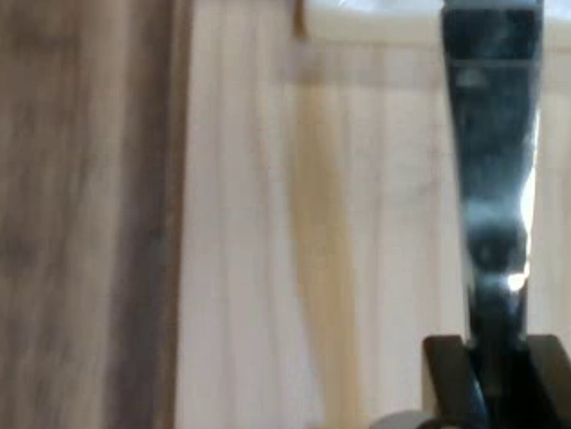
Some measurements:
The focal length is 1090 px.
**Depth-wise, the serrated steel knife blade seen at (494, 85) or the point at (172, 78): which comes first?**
the serrated steel knife blade seen at (494, 85)

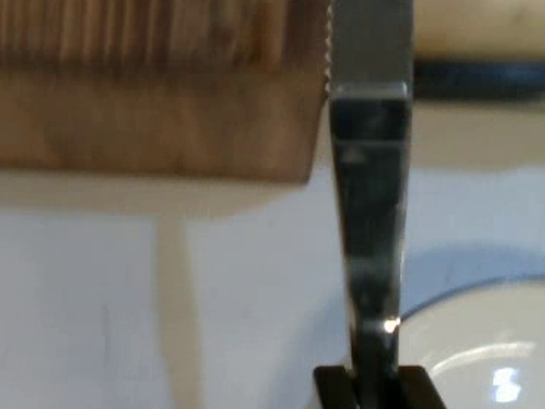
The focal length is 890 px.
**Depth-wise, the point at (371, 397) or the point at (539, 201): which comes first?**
the point at (371, 397)

